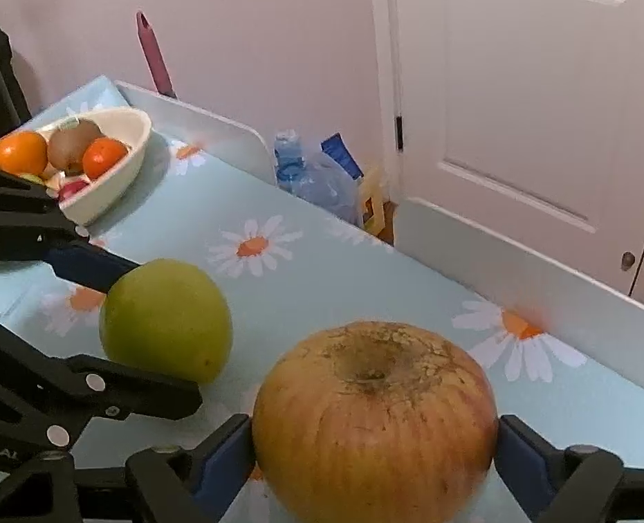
[request] How far into the scene is the big apple located at (x=375, y=432), counting from the camera?
a. 17.1 inches b. 4.3 inches c. 6.8 inches d. 10.8 inches
[reply] b.
[request] Out of the bowl located at (x=126, y=169) and the point at (x=324, y=198), which is closer in?
a. the bowl located at (x=126, y=169) b. the point at (x=324, y=198)
[reply] a.
[request] Please determine whether the point at (x=279, y=239) is closer to the camera than the point at (x=545, y=314).
a. No b. Yes
[reply] a.
[request] How far from the camera would you say the point at (x=91, y=180) is?
a. 32.3 inches b. 9.7 inches c. 21.6 inches d. 14.5 inches
[reply] d.
[request] For the point at (x=214, y=162) and the point at (x=58, y=427), how much farther from the camera is the first?
a. 36.4 inches b. 9.8 inches c. 18.9 inches
[reply] b.
